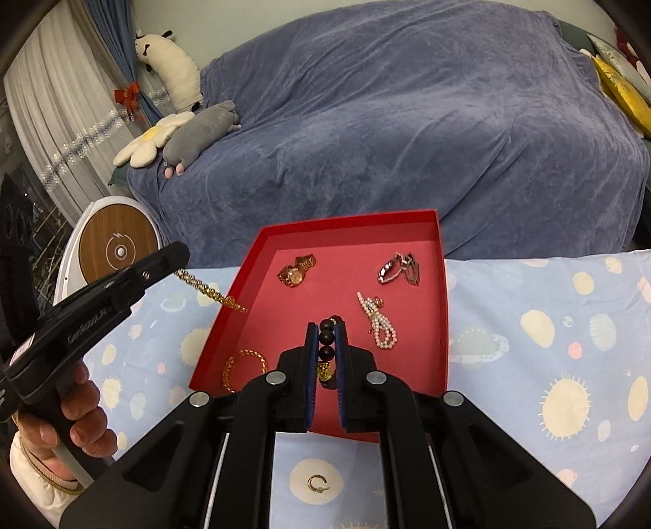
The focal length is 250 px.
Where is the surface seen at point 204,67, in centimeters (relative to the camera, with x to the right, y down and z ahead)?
(-77.3, -125.6, 108.7)

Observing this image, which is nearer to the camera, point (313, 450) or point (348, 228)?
point (313, 450)

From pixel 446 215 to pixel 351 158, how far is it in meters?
0.31

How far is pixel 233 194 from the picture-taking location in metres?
0.84

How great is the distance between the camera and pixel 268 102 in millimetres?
1004

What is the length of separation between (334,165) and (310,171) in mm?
78

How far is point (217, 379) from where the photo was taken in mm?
250

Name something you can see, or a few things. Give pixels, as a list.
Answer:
- dark bead bracelet (326,337)
- red tray (442,293)

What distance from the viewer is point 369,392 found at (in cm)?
7.0

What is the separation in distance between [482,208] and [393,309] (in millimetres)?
537

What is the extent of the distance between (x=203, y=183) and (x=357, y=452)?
97.7cm

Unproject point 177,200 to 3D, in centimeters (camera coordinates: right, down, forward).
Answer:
(-65.5, -27.9, 94.2)

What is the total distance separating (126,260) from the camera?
89.0 cm

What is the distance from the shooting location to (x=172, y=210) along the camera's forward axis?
98.2cm

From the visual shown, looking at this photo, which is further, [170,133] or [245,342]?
[170,133]

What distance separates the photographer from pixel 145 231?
988 millimetres

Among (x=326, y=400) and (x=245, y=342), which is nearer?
(x=326, y=400)

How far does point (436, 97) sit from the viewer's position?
0.63m
